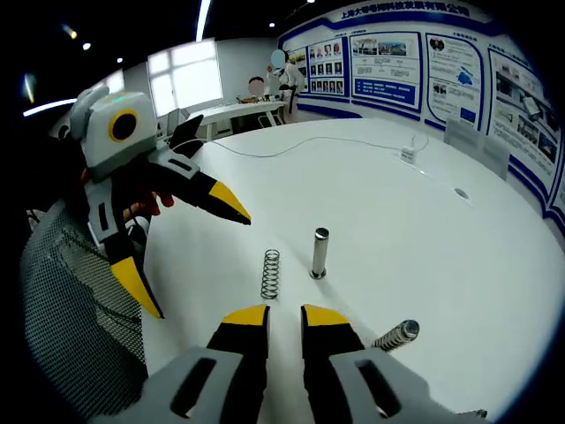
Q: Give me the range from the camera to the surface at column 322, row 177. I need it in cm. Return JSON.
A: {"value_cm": 33.4}
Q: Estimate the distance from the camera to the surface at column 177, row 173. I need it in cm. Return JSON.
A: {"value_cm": 14.5}
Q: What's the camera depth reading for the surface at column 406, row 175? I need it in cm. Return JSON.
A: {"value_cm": 33.9}
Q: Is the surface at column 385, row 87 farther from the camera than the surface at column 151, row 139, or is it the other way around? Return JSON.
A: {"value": "surface at column 385, row 87"}
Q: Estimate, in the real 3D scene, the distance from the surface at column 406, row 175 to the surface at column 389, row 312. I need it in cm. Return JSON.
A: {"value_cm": 31.8}
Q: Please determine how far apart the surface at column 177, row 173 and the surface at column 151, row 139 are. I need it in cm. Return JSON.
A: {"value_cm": 4.8}
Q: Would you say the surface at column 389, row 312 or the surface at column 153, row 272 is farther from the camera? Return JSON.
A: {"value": "surface at column 153, row 272"}
